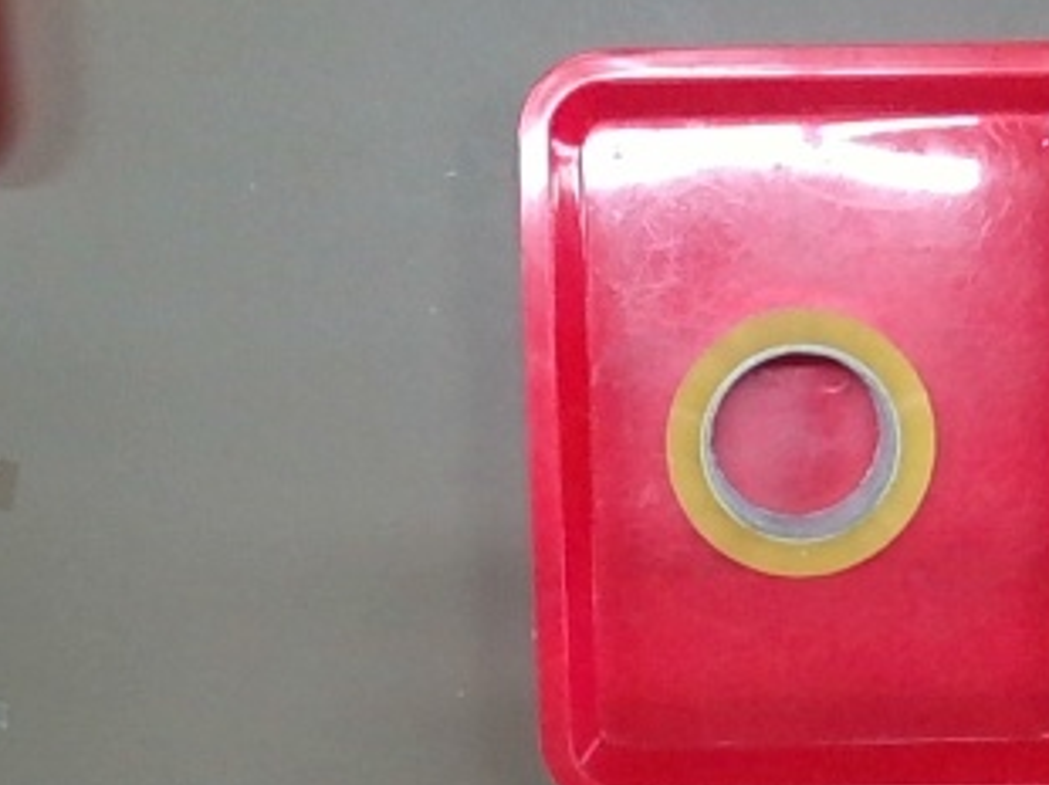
Which vertical line of a 3x3 composition grid lies farther from the tape: right or left?
=> left
Which would you need a smaller bag to carry, the tape or the tray at pixel [817, 262]?
=> the tape
Which one would leave less free room on a small plate if set down on it, the tape or the tray at pixel [817, 262]?
=> the tray
If I add a logo on one half, which half keeps it off the tape, right or left?
=> left
